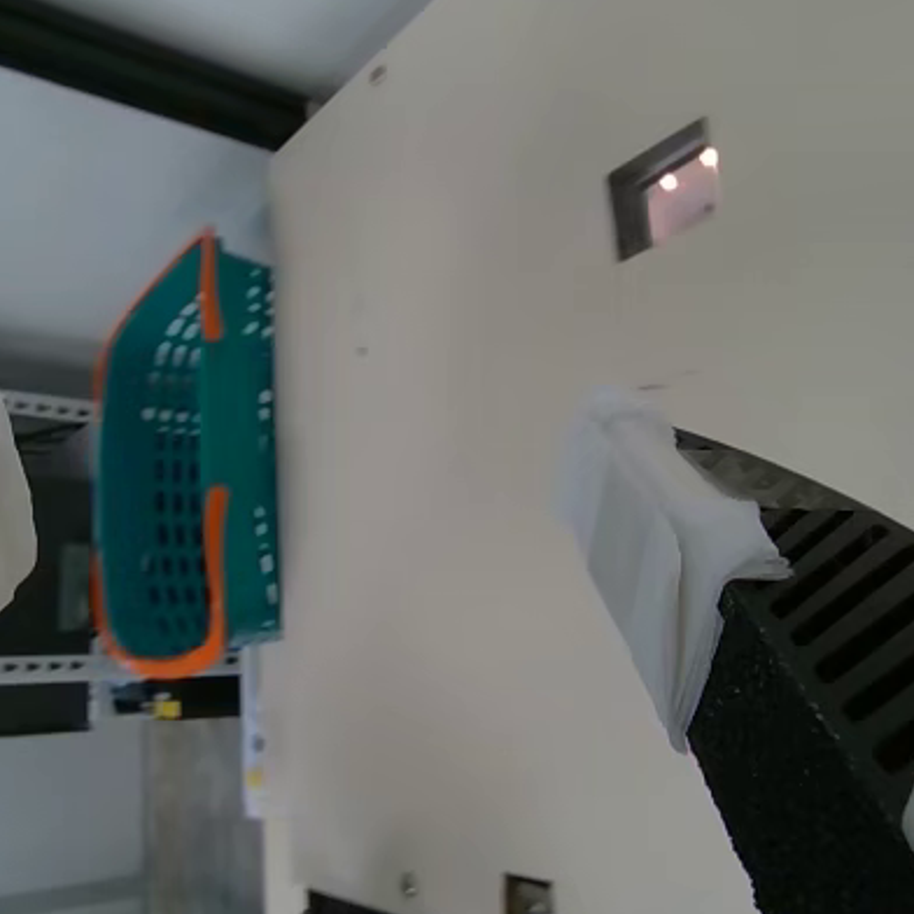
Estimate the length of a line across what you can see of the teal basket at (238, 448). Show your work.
Actual size ≈ 38.7 cm
Opposite edges: (180, 255), (189, 670)
Size in the image = √((189 − 180)² + (670 − 255)²) = 415 px
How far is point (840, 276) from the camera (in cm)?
37.8
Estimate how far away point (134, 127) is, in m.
0.839
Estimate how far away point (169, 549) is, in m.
0.953
